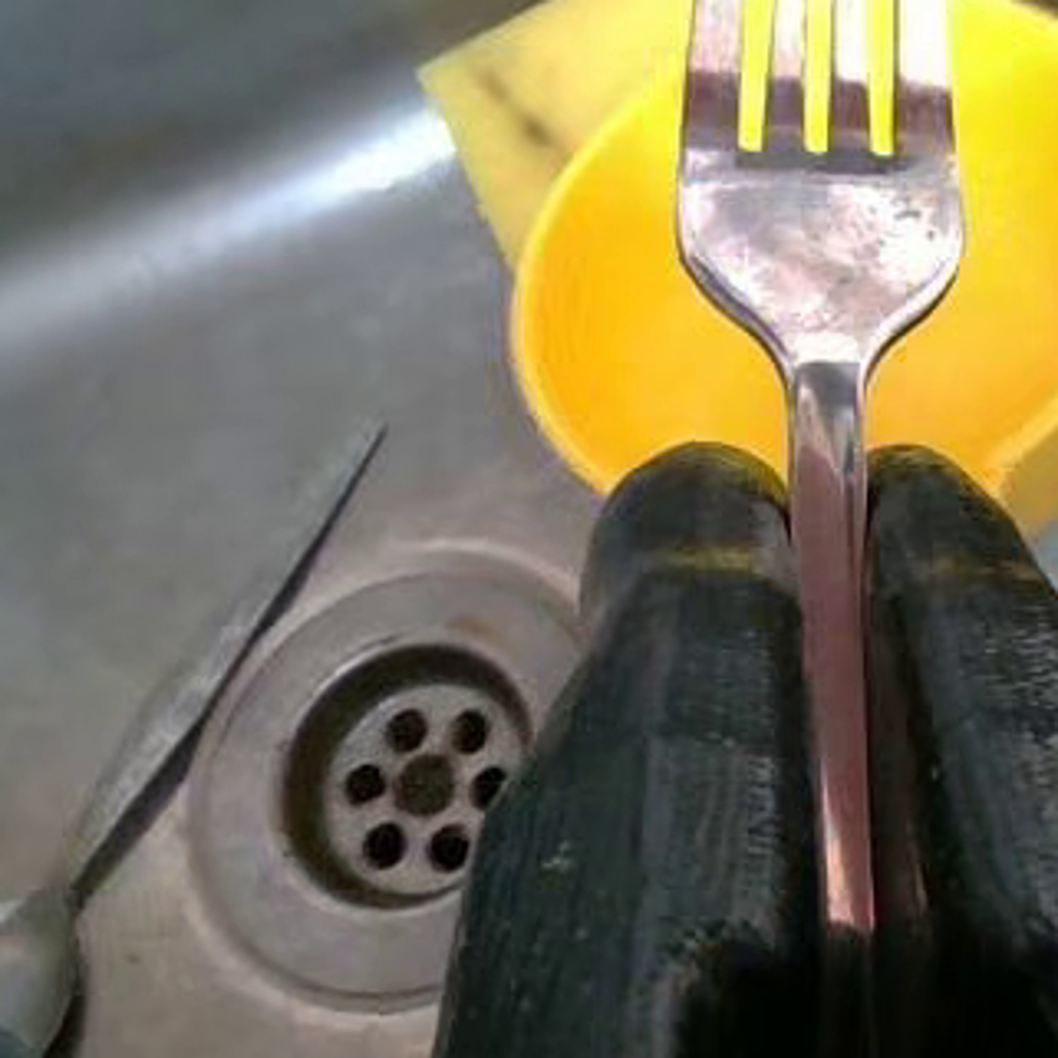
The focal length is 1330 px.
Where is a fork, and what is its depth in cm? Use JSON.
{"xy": [832, 248], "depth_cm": 11.1}
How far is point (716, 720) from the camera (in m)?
0.065
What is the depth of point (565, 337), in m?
0.222
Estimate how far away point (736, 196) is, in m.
0.115
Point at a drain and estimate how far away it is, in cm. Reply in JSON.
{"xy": [354, 763], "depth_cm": 26.1}
